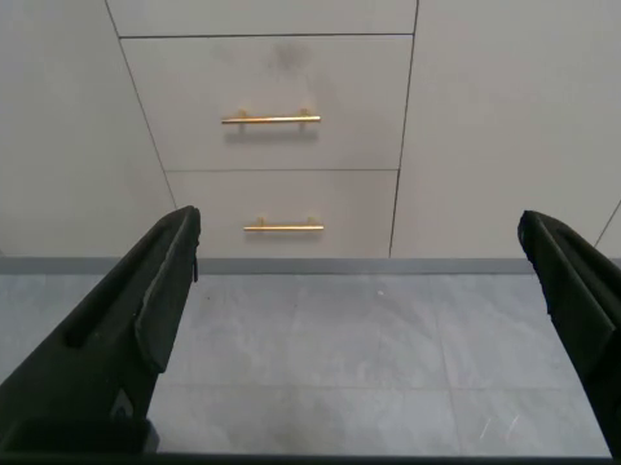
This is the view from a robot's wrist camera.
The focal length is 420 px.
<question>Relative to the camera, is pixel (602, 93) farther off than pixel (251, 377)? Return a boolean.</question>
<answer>False</answer>
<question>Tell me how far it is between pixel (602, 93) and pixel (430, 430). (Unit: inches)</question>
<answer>24.8 inches</answer>
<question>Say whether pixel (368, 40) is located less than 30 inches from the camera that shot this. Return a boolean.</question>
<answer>True</answer>
